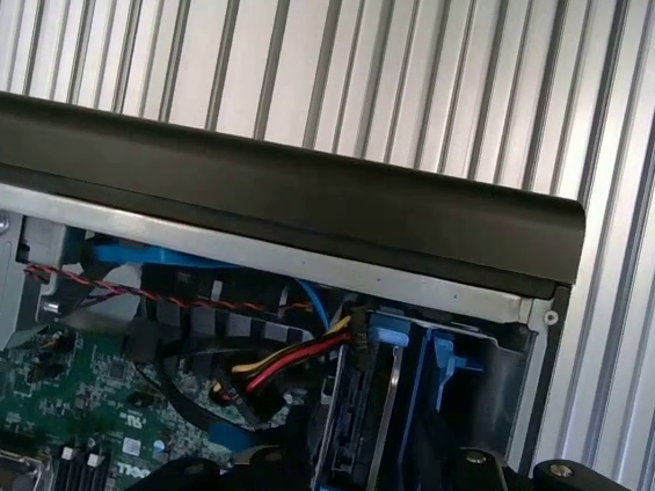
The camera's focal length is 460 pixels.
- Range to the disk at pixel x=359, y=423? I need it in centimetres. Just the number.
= 18.8
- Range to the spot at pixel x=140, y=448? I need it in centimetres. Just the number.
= 34.1
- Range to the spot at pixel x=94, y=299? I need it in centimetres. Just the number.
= 32.1
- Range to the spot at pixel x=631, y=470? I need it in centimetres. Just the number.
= 32.6
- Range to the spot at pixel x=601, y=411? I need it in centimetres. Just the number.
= 32.9
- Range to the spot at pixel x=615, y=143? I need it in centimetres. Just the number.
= 32.4
